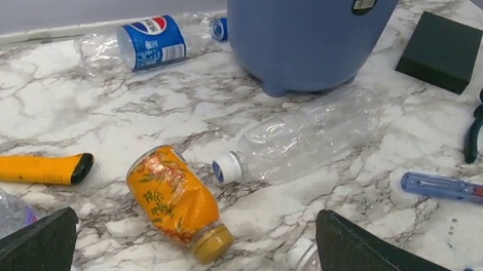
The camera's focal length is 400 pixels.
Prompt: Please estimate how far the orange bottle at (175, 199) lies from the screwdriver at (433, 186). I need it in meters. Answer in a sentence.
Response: The orange bottle at (175, 199) and the screwdriver at (433, 186) are 0.295 meters apart.

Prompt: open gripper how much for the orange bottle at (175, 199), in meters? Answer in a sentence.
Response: The estimated width of the orange bottle at (175, 199) is 0.059 meters.

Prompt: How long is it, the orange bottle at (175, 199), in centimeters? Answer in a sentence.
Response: The estimated length of the orange bottle at (175, 199) is 12.0 centimeters.

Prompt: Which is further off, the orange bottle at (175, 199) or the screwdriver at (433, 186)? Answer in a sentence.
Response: Of the orange bottle at (175, 199) and the screwdriver at (433, 186), the more distant from the viewpoint is the screwdriver.

